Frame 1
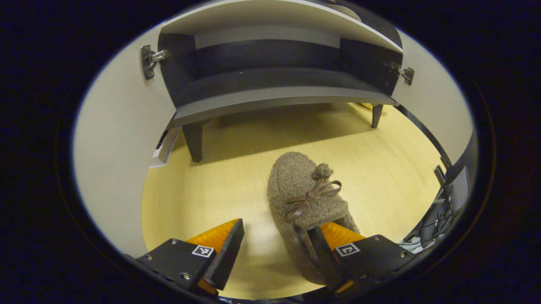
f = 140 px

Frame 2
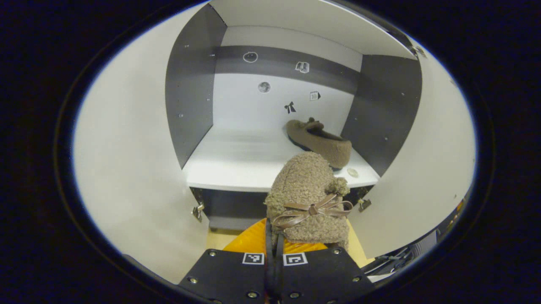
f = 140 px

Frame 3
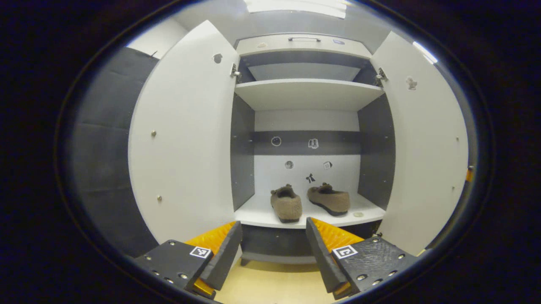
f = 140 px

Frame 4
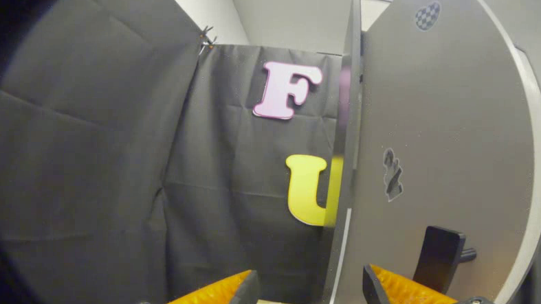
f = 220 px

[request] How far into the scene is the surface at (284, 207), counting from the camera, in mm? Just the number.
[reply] 815
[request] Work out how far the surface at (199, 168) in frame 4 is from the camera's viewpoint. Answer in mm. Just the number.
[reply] 854
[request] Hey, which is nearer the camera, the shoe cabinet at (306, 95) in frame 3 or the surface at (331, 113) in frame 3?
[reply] shoe cabinet at (306, 95) in frame 3
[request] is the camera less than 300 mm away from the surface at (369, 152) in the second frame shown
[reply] no
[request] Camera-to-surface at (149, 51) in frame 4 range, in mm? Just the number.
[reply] 674
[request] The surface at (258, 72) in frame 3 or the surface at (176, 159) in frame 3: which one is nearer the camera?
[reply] surface at (176, 159) in frame 3
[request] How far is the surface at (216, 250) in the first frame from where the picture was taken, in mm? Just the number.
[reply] 68
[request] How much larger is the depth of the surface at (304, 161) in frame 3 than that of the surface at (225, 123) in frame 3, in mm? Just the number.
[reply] 246
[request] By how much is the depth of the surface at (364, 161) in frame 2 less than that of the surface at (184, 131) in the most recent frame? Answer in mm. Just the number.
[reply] 342
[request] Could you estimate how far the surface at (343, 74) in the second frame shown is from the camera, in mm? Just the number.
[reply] 509
